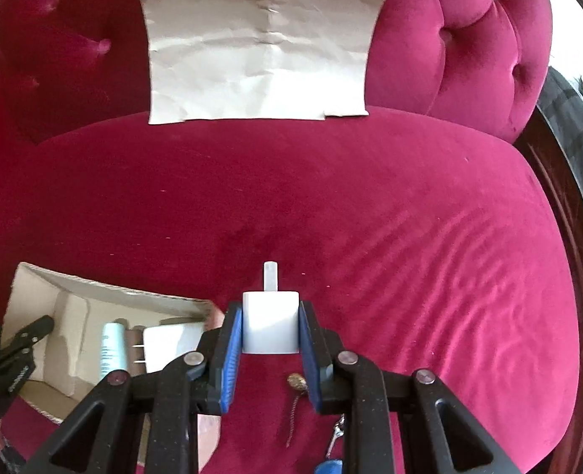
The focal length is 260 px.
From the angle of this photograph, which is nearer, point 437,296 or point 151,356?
point 151,356

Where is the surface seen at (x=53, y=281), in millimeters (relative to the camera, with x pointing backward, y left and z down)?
(-163, 221, 41)

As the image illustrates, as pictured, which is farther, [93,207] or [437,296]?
[93,207]

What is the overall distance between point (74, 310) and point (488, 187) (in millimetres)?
530

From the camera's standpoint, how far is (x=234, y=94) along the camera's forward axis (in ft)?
1.007

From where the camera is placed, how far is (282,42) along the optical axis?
0.895 ft

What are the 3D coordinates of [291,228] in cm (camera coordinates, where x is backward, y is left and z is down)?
(-24.2, 0.0, -0.8)

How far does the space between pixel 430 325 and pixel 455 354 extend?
4.4cm

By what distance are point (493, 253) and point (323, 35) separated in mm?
347

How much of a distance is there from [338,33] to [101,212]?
14.68 inches

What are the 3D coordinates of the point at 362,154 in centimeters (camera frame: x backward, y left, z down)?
(-28.9, -8.5, -9.7)

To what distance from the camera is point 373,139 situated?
0.302 metres

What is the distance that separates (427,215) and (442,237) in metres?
0.029

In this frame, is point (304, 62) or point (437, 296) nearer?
point (437, 296)

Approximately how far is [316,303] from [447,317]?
133mm

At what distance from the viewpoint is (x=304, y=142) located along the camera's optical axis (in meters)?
0.292

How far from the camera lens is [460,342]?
200mm

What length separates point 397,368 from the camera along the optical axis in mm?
190

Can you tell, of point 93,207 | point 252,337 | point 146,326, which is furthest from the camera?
point 93,207

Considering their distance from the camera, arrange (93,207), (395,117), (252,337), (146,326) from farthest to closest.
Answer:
(395,117) → (93,207) → (146,326) → (252,337)

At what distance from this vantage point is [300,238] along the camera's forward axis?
0.238m

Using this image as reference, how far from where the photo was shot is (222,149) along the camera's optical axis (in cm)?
28.3

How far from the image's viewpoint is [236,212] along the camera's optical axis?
247 mm
